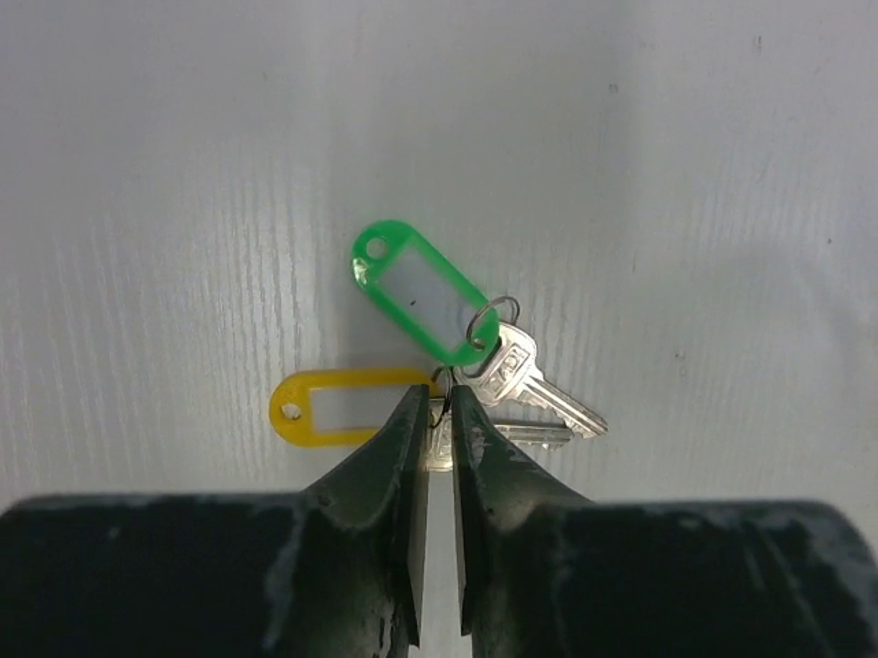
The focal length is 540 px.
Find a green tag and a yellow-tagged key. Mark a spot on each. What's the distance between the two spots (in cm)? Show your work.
Green tag: at (401, 270), depth ≈ 14.7 cm
Yellow-tagged key: at (294, 405), depth ≈ 15.2 cm
Offset across the image ≈ 4.9 cm
Depth offset = 15.2 − 14.7 = 0.5 cm
Total distance = √(offset across the image² + depth offset²) = √(4.9² + 0.5²) = 4.9 cm
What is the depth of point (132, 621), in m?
0.029
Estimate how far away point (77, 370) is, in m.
0.143
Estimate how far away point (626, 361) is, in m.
0.161
